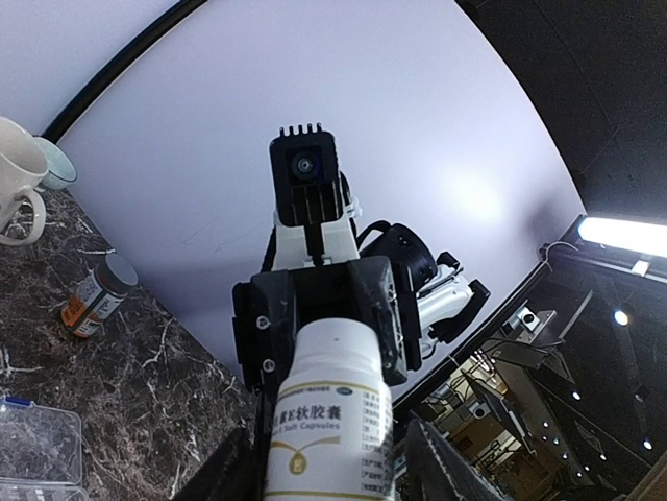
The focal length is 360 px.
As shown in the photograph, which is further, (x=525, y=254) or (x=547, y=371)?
(x=547, y=371)

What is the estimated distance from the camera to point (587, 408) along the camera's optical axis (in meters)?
3.91

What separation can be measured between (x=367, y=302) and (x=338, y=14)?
75.5cm

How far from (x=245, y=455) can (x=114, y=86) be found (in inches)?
32.45

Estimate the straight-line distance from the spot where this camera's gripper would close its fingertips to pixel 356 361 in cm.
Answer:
2.5

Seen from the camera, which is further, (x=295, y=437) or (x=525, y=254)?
(x=525, y=254)

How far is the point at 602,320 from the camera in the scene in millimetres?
3167

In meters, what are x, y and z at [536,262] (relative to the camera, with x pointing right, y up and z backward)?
(0.536, -0.027, -0.799)

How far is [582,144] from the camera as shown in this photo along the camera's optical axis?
99.01 inches

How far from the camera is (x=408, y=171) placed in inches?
28.78

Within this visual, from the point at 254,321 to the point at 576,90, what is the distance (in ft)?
10.83

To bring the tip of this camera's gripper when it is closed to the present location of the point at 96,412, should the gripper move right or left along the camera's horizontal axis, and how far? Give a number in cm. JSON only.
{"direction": "left", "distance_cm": 25.0}

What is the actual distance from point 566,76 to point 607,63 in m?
0.42

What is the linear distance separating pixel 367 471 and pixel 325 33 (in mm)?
791

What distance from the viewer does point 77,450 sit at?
246 millimetres

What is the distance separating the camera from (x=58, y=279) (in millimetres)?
398

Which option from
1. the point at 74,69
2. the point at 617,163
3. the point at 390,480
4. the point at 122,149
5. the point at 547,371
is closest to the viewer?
the point at 390,480

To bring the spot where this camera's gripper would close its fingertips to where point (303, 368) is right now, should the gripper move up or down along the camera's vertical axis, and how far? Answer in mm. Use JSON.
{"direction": "up", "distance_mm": 22}

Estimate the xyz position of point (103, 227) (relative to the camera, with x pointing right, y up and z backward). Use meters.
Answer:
(-0.477, 0.054, -0.670)

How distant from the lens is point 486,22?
2561 millimetres

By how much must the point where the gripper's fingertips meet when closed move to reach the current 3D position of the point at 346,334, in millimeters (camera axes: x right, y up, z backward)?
(4, 30, -10)

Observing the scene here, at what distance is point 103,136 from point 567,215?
1141 mm

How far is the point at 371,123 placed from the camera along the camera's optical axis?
708mm

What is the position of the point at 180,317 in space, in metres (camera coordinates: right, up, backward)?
(-0.308, -0.140, -0.715)

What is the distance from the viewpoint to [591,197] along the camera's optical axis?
8.820ft

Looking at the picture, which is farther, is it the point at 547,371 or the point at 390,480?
the point at 547,371

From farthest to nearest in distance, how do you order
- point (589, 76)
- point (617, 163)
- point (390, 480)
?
point (617, 163) > point (589, 76) > point (390, 480)
